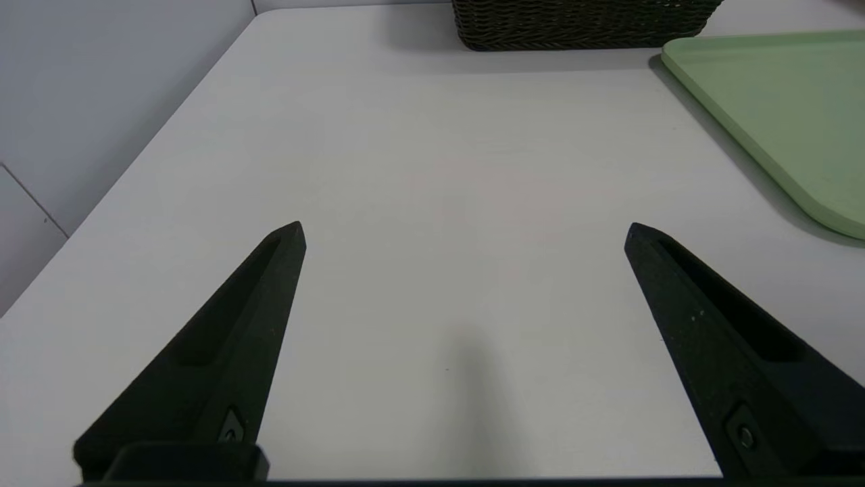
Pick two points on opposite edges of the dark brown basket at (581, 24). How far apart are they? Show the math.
Actual span ≈ 23.8 cm
Edge pixels: (455, 25), (705, 25)
Span in pixels = 705 - 455 = 250 px
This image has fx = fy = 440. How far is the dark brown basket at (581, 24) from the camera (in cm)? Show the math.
Depth = focal length · actual span / span in pixels = 440 · 23.8 / 250 = 41.9 cm
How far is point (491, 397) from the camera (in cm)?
18.3
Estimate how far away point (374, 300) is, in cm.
22.2
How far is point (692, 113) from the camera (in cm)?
33.9
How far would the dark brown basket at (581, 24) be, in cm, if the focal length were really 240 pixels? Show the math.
Depth = focal length · actual span / span in pixels = 240 · 23.8 / 250 = 22.8 cm
